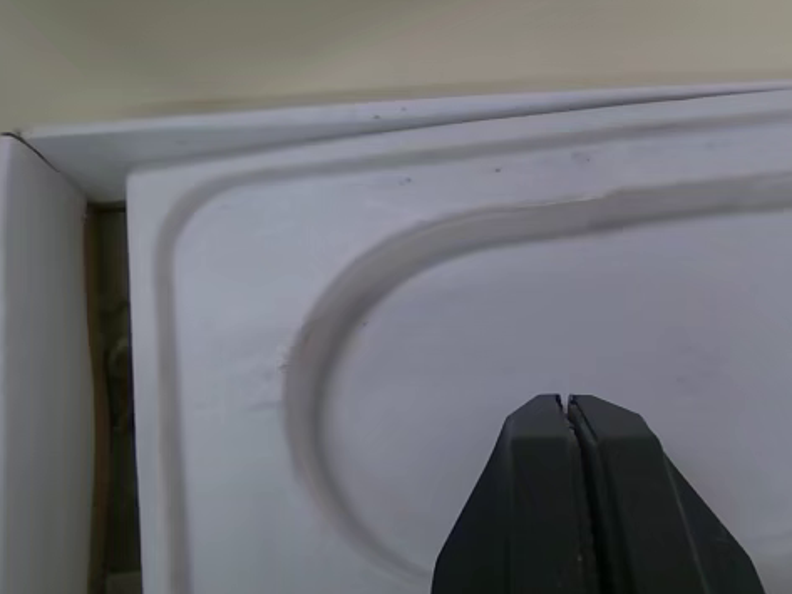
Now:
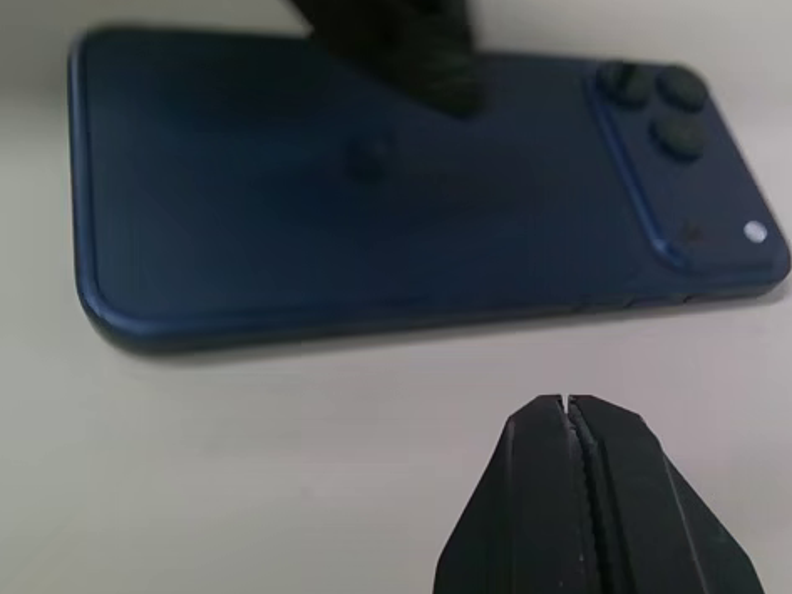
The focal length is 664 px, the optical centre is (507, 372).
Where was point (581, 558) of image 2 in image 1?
on the gripper
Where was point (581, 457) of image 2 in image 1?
on the gripper
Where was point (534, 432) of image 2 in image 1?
on the gripper
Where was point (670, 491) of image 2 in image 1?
on the gripper
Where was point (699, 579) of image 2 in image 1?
on the gripper
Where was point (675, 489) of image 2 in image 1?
on the gripper
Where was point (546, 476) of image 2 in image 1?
on the gripper
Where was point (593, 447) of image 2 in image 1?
on the gripper
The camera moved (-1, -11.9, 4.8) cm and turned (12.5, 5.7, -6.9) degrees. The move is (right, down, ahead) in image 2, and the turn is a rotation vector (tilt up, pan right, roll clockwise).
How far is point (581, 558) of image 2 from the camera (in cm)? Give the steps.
In image 1: it moves with the camera, so can't triangulate
Depth: about 6.2 cm
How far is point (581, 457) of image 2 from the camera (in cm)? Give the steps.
In image 1: it moves with the camera, so can't triangulate
Depth: about 7.8 cm
